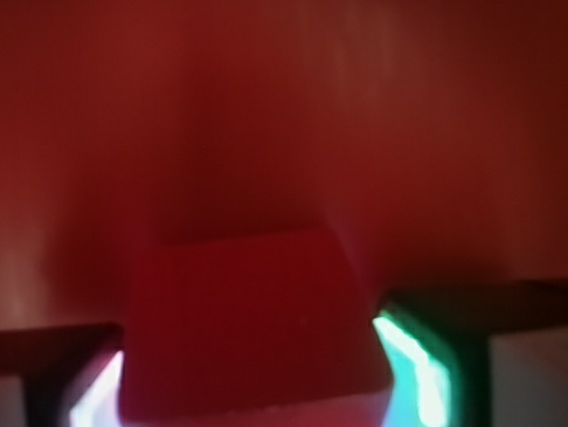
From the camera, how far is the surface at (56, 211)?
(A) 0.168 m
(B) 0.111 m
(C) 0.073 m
C

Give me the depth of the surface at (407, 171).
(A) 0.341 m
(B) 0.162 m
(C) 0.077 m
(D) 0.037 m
C

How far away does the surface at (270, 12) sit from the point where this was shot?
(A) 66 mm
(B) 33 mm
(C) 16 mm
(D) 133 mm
A

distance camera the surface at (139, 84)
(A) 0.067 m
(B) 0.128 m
A

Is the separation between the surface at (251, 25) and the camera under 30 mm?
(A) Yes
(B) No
B

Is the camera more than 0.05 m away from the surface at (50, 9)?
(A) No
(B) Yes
B

